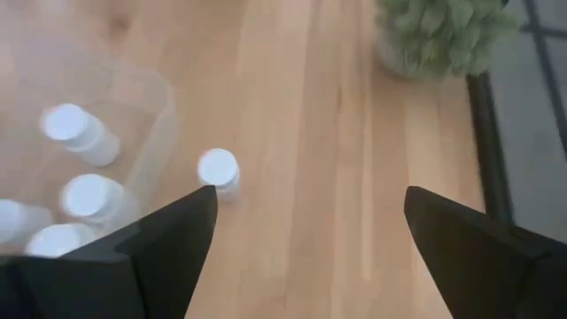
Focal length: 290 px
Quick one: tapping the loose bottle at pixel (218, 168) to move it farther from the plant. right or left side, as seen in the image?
right

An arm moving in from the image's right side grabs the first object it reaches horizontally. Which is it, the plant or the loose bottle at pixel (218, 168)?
the plant

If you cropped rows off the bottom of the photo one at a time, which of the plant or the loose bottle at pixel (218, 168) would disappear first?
the loose bottle

